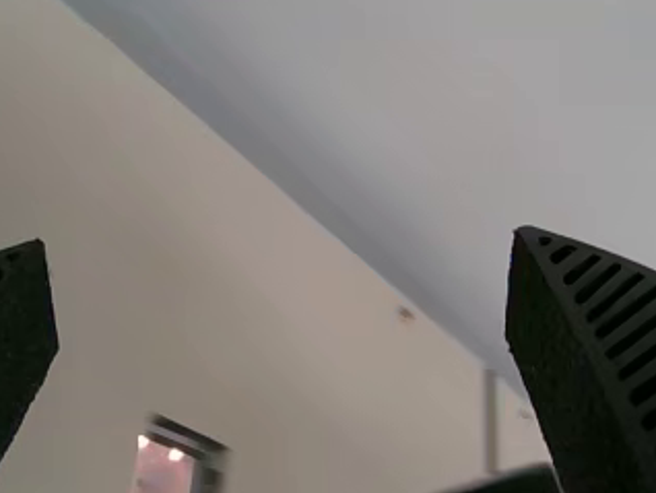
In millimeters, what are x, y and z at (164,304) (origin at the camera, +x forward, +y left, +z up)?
(467, 95, -33)

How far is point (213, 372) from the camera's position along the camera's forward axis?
0.49m

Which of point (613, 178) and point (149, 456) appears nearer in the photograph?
point (149, 456)

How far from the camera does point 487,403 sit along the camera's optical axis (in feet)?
2.58

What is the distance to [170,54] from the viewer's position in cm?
55.1

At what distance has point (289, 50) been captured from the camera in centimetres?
54.4

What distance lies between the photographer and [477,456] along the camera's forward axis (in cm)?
73.8

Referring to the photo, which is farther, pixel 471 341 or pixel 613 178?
pixel 471 341

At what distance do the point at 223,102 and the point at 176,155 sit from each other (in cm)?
9.5

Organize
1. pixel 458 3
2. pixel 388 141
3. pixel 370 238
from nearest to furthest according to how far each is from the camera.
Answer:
pixel 458 3 < pixel 388 141 < pixel 370 238

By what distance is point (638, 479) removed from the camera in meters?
0.08

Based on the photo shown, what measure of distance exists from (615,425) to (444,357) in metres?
0.65

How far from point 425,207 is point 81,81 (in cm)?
31.2

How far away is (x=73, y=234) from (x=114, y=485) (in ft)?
0.43

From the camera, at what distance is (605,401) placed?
0.09 metres

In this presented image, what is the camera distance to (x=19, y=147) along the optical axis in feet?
1.34

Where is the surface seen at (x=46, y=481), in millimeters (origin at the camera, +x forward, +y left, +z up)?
(378, 132, -111)

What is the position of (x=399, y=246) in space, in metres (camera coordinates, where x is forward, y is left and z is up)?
(0.711, -0.063, 0.000)

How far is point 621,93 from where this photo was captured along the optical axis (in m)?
0.54

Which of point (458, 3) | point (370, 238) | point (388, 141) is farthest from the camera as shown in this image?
point (370, 238)

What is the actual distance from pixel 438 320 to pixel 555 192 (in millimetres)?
206

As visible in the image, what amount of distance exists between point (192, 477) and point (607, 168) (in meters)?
0.38

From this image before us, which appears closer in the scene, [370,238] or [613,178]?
[613,178]
